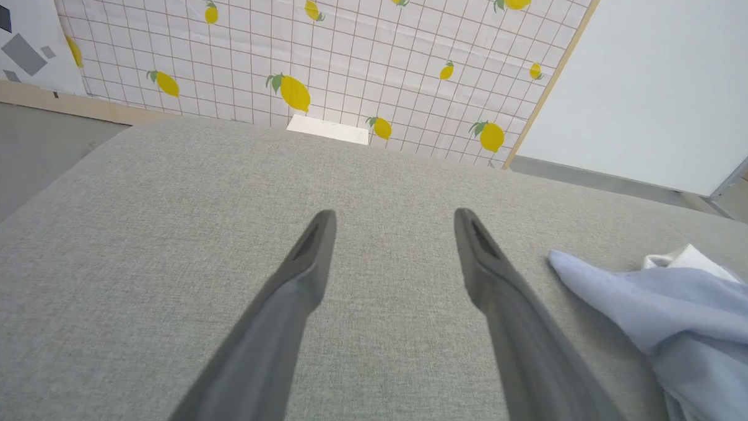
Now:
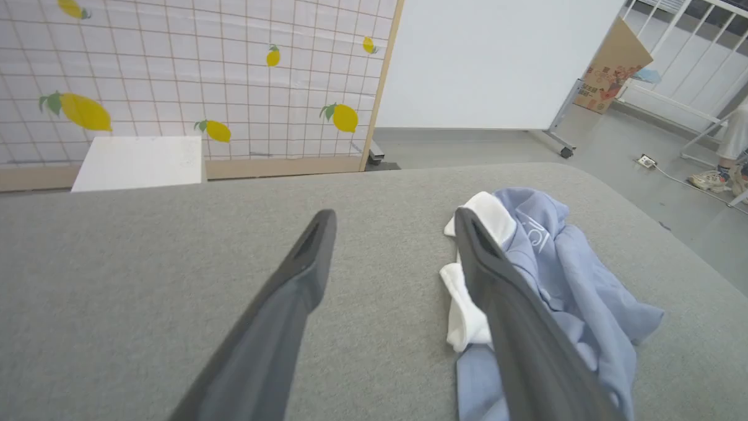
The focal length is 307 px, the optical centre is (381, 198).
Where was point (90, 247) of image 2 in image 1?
[344, 166]
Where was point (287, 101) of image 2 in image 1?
[446, 112]
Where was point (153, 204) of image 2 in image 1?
[379, 152]
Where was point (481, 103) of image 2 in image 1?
[633, 151]
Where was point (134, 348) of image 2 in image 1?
[385, 235]
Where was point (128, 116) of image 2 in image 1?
[322, 102]
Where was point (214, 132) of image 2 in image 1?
[379, 128]
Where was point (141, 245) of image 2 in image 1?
[377, 174]
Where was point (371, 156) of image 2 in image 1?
hidden
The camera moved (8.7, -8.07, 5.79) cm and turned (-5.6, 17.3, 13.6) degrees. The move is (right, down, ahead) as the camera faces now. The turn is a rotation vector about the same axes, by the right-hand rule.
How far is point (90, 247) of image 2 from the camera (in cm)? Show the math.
Match in image 1: (344, 166)
Lens distortion: too large to triangulate
Estimated depth ≈ 23.1 cm
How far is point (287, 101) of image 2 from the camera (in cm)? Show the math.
Match in image 1: (446, 112)
Lens distortion: small
Corrected for the turn = (446, 112) rotated by (5.6, -17.3, -13.6) degrees = (327, 77)
Shift in x = 327 - 287 = 40 px
Pixels from centre = 327 - 381 = -54 px
Depth = (focal length · move right - pixels from centre · move ahead) / shift = (307 · 8.7 - (-54) · 5.79) / 40 = (2670.9 - (-312.66)) / 40 = 2983.56 / 40 = 74.6 cm
